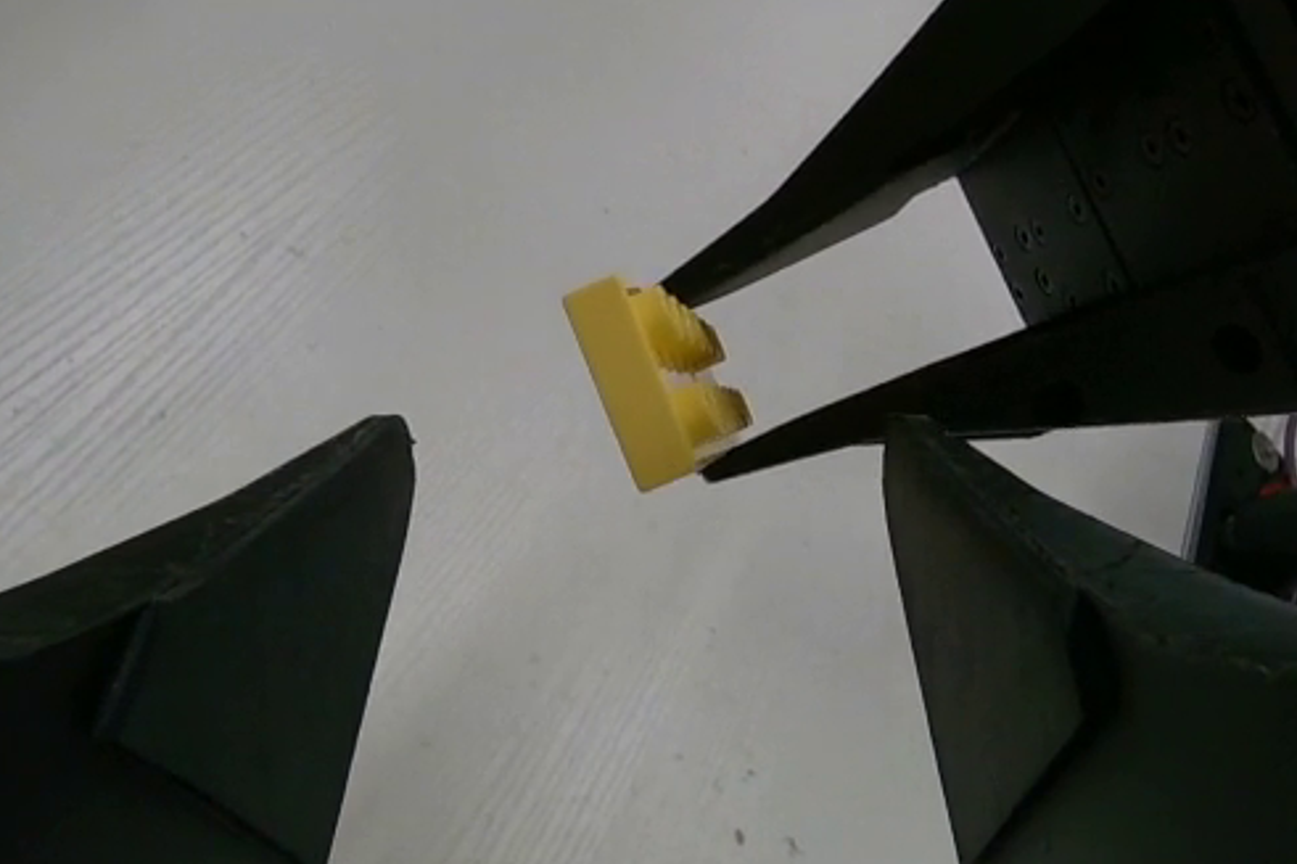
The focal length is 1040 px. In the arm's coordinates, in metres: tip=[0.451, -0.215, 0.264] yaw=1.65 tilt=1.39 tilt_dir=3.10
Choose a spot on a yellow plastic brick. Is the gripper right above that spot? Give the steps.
Yellow plastic brick: at (640, 336)
Where the gripper would land: (640, 436)
Error right in the image ≈ -0.003 m
Error up in the image ≈ 0.013 m
Image right, in the arm's axes = (cos(yaw), sin(yaw)) = (cos(1.65), sin(1.65)) = (-0.079, 0.997)
Image up, in the arm's axes = (-sin(yaw), cos(yaw)) = (-0.997, -0.079)
Move = error right × image right + error up × image up = -0.003 × (-0.079, 0.997) + 0.013 × (-0.997, -0.079) = (-0.013, -0.004) m
Goal = tip + move = (0.451, -0.215) + (-0.013, -0.004) = (0.438, -0.219) m
Length of the move = √((-0.013)² + (-0.004)²) = 0.014 m
Lined up (within 0.02 m)? 0.014 < 0.02, so yes
